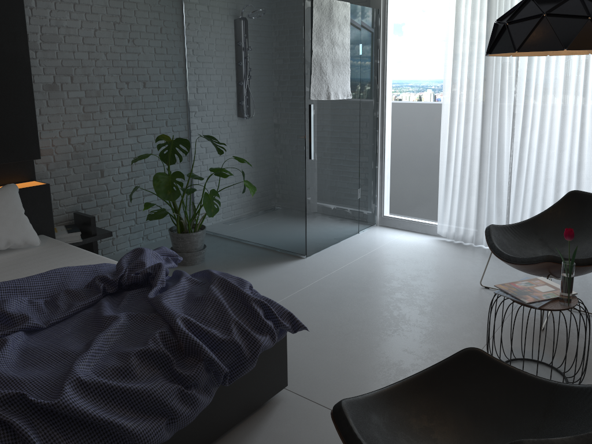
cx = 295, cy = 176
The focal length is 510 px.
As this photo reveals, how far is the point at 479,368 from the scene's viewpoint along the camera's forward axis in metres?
1.89

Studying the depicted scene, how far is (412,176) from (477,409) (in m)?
3.28

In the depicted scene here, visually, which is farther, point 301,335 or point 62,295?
point 301,335

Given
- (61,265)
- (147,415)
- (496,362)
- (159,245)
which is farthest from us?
(159,245)

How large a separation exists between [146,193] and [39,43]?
1.53 meters

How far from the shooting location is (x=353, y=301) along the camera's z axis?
3427 mm

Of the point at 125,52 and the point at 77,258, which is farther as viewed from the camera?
the point at 125,52

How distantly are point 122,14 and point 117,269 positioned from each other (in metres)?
2.65

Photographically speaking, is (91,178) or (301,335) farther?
(91,178)

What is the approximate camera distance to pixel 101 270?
8.25 ft

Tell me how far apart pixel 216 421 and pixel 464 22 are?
11.8 feet

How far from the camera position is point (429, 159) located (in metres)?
4.79

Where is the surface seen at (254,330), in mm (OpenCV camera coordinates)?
(-165, 617, 2037)

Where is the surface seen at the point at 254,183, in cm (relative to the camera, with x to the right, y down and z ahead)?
(-37, 6, 450)

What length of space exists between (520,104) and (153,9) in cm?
320

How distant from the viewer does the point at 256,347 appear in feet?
6.47

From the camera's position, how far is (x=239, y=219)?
469cm

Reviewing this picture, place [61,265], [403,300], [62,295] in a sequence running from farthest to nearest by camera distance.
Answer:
1. [403,300]
2. [61,265]
3. [62,295]

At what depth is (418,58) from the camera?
15.4 ft

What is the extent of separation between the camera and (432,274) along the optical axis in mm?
3878

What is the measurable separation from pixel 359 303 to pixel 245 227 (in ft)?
5.20

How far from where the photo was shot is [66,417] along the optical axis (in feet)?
5.00

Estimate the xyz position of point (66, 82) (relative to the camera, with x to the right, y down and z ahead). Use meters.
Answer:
(-1.76, -0.72, 3.93)
